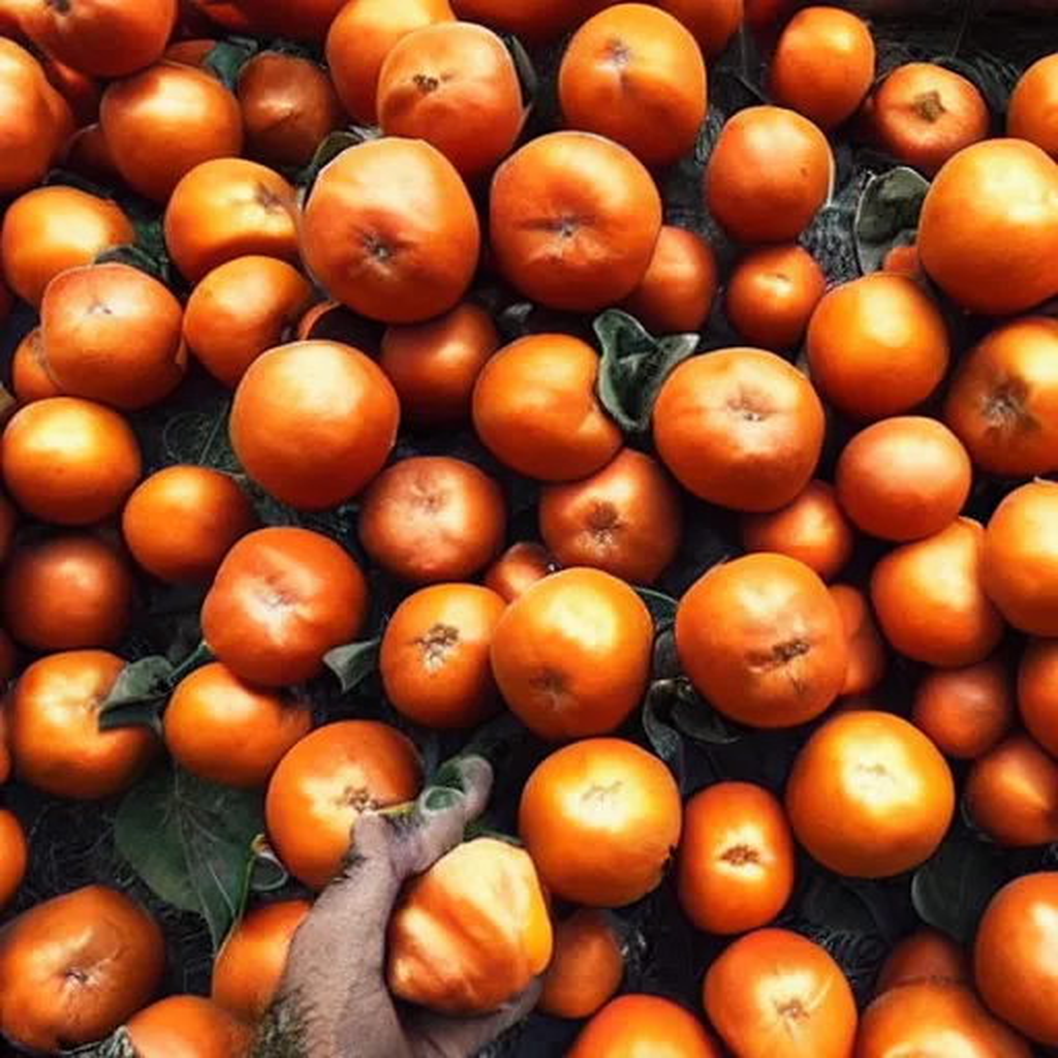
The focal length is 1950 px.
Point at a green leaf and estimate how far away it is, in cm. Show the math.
Pixel: (191, 844)
Opposite edges: (145, 780), (240, 914)
Span in the image = √((240 − 145)² + (914 − 780)²) = 164 px
True span ≈ 7.0 cm
Depth = focal length × true span ÷ span in the image = 1950 × 7.0 ÷ 164 = 83.2 cm
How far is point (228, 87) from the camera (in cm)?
94.6
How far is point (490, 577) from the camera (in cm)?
81.8
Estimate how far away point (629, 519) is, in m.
0.791
